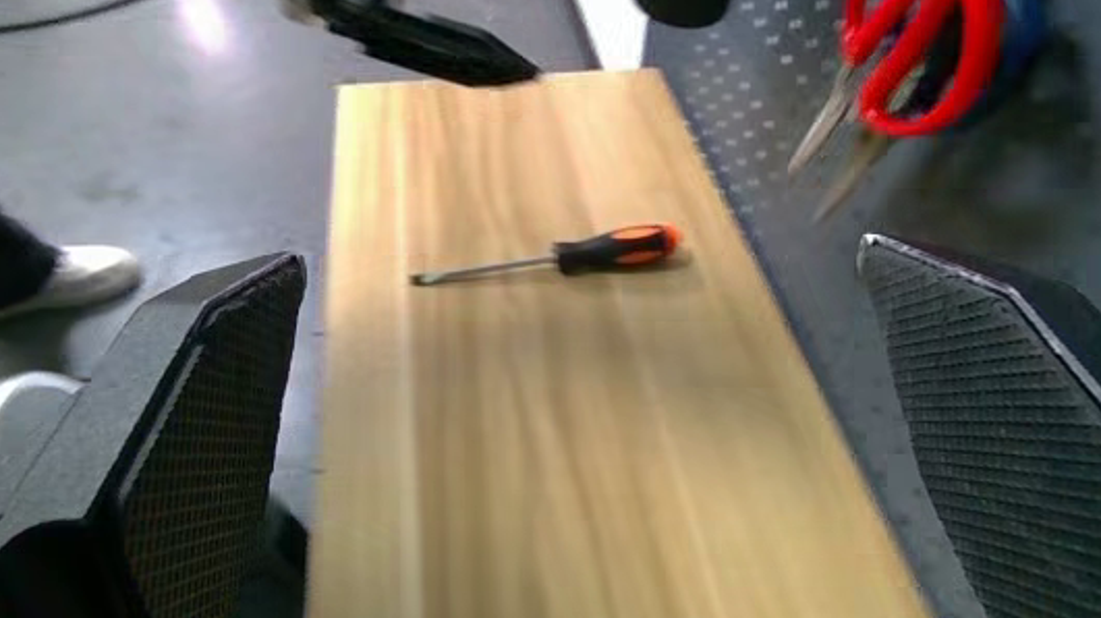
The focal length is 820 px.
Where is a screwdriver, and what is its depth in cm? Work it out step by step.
Position in the image: (635, 243)
Opposite edges: (414, 283), (679, 239)
Size in the image = √((679 − 414)² + (283 − 239)²) = 269 px
True size ≈ 18.2 cm
Distance = focal length × true size / size in the image = 820 × 18.2 / 269 = 55.5 cm
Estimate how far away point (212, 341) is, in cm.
7.5
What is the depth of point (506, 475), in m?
0.435
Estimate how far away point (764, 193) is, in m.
0.563
